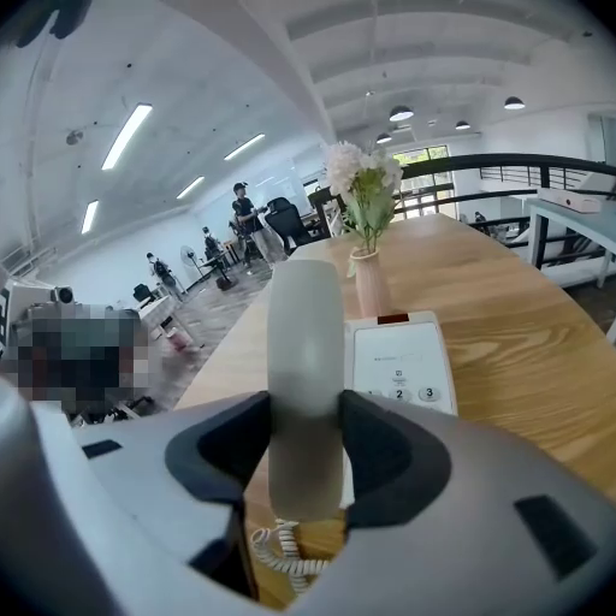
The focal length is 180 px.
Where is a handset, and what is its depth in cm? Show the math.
Position in the image: (306, 350)
Opposite edges: (268, 391), (342, 391)
Apparent size = 342 - 268 = 74 px
Real size ≈ 4.1 cm
Depth = focal length × real size / apparent size = 180 × 4.1 / 74 = 10.0 cm
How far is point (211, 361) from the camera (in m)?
0.41
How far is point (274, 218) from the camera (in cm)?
201.1
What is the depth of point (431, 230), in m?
0.58
